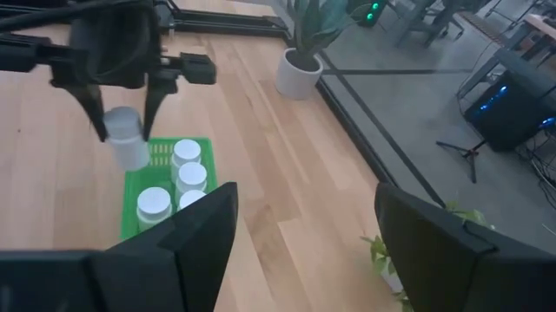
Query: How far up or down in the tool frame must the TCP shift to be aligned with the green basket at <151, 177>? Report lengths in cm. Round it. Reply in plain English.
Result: The up/down offset of the green basket at <151, 177> from the tool axis, in the tool frame, is 12 cm down.
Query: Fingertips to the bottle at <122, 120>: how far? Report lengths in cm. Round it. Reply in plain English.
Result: From the fingertips, the distance to the bottle at <122, 120> comes to 26 cm.
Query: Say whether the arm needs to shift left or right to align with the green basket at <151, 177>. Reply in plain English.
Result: To line up with the green basket at <151, 177>, the gripper must shift left.
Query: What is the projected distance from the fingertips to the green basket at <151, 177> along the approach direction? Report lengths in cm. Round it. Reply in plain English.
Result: The forward distance from the fingertips along the approach axis to the green basket at <151, 177> is 29 cm.
